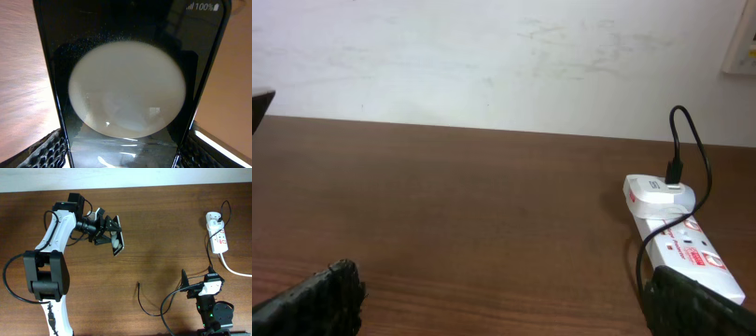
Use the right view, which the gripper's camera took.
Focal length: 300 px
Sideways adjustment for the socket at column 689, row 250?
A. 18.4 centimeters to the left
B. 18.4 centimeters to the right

B. 18.4 centimeters to the right

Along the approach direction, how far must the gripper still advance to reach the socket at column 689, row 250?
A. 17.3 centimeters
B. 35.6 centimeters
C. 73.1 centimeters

A. 17.3 centimeters

